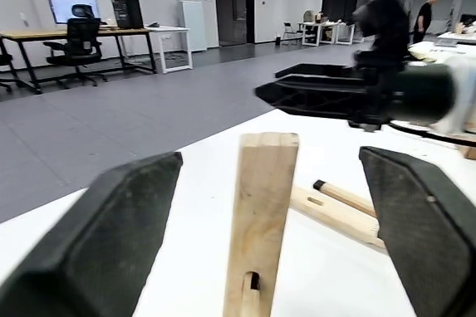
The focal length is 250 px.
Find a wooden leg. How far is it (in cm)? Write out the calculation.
Position in the image: (267, 158)
Edges: (231, 230), (283, 235)
Span in pixels = sqrt((283 - 231)^2 + (235 - 230)^2) = 52 px
Real span: about 2.5 cm
Distance from the camera = focal length * real span / span in pixels = 250 * 2.5 / 52 = 12.0 cm
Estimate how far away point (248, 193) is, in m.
0.12
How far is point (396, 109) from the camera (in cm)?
19.5
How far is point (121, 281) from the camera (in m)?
0.06
